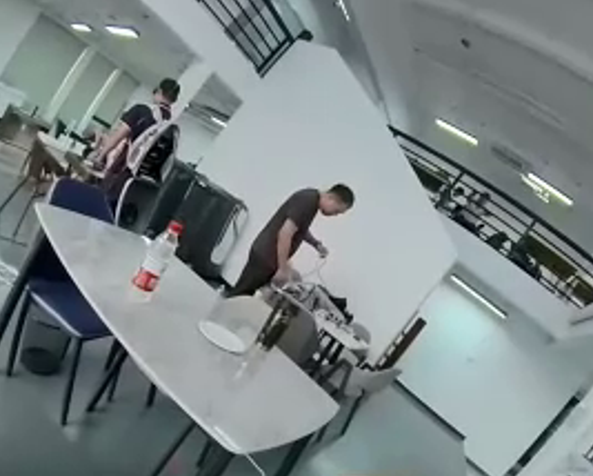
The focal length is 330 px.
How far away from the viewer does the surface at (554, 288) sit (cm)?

395.9

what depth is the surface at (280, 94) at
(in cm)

510.6

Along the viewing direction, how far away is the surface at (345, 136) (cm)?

444.1

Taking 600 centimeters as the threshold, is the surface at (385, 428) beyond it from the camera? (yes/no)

No.

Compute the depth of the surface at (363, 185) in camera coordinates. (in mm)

4108

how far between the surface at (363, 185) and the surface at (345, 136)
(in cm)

76.2

